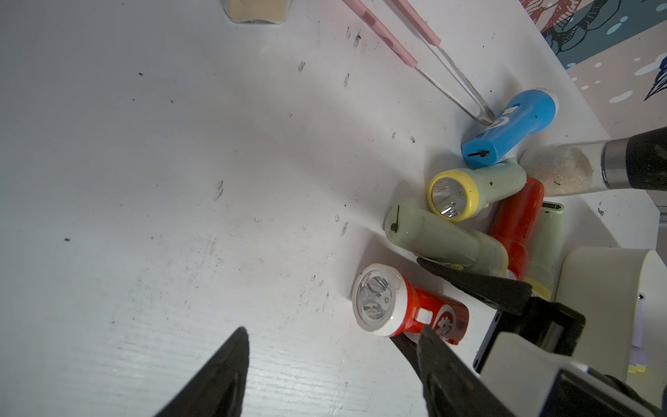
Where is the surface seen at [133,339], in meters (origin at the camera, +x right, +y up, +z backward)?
(-0.116, -0.074, -0.136)

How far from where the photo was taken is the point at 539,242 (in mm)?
277

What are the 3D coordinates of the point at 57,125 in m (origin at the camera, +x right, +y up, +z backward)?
(-0.145, 0.038, -0.123)

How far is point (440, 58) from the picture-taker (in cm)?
24.7

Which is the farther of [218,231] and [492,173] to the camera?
[492,173]

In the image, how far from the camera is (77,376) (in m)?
0.126

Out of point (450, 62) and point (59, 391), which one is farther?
point (450, 62)

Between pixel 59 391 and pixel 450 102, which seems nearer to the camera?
pixel 59 391

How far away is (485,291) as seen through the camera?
0.169 m

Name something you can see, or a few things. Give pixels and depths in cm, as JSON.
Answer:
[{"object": "blue flashlight", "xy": [512, 133], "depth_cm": 24.0}]

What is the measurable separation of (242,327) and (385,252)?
128mm

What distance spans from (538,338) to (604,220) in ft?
1.537

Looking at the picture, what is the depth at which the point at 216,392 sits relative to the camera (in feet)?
0.228

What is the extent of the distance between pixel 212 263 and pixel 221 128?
0.276ft

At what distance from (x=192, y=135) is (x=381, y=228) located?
0.161m

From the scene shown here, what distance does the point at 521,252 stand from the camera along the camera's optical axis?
240 mm

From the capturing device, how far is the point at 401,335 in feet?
0.608

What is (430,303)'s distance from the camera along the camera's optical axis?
0.190 m
